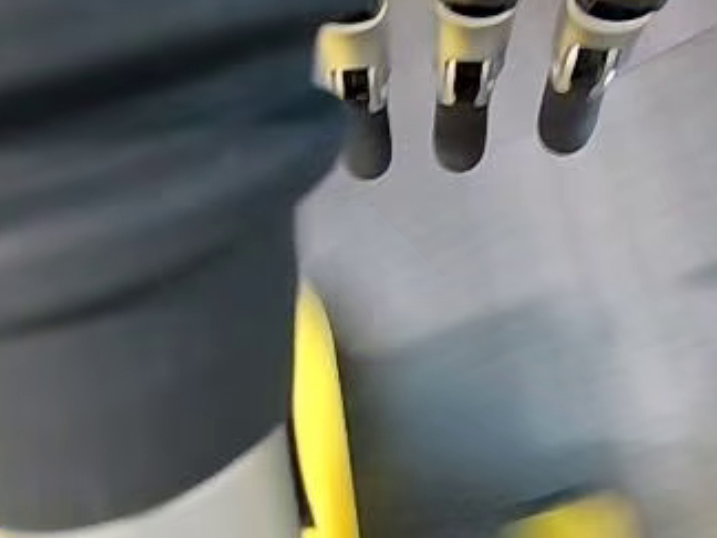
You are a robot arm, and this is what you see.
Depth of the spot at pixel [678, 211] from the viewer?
It's roughly 0.578 metres from the lens.
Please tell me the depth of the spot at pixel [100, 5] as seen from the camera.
Approximately 0.045 metres.
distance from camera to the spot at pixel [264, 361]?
0.066 metres, roughly.
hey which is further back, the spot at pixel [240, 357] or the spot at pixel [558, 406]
The spot at pixel [558, 406] lies farther out.
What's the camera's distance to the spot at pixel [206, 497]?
Its depth is about 0.065 metres.
